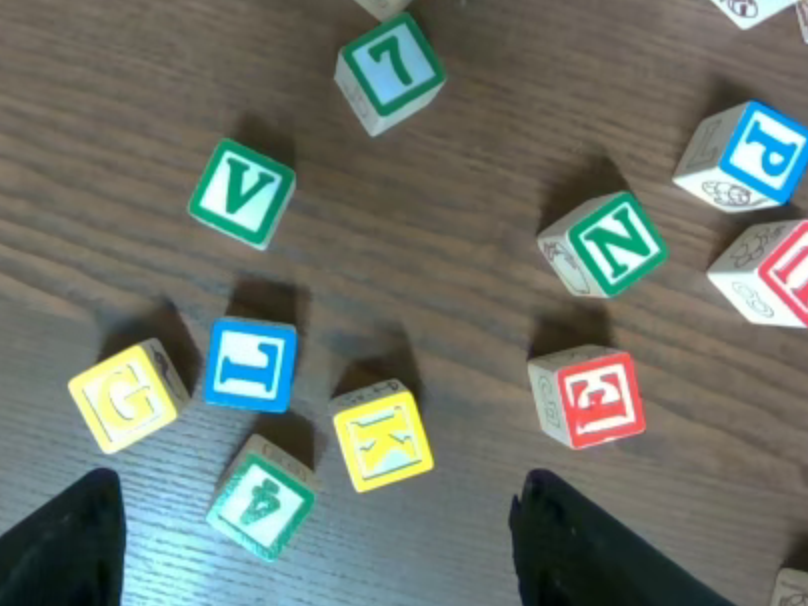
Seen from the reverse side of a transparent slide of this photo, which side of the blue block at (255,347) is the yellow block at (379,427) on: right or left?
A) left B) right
A
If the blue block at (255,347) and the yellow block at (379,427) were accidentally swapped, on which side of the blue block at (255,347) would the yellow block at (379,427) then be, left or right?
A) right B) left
B
